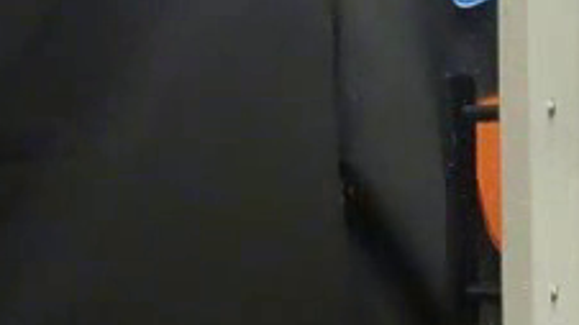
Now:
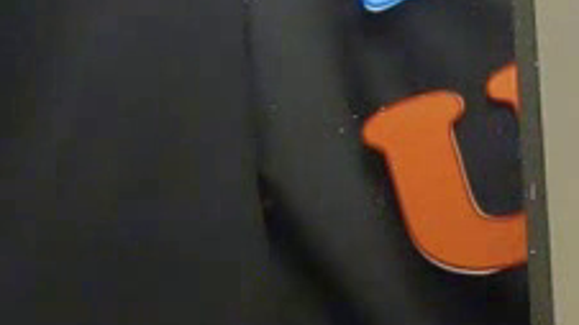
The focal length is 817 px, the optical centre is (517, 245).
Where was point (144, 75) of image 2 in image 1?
[231, 63]
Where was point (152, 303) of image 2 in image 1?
[227, 283]
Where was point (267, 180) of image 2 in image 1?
[351, 169]
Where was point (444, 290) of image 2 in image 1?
hidden
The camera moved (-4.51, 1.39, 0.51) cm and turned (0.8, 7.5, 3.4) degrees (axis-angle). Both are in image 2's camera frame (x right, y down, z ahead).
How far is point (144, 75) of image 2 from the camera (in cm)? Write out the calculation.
Same point in image 1: (231, 63)
Lens distortion: too large to triangulate
Estimated depth ~ 96.5 cm
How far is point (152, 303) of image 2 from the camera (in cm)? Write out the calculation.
Same point in image 1: (227, 283)
Lens distortion: too large to triangulate
Estimated depth ~ 96.8 cm
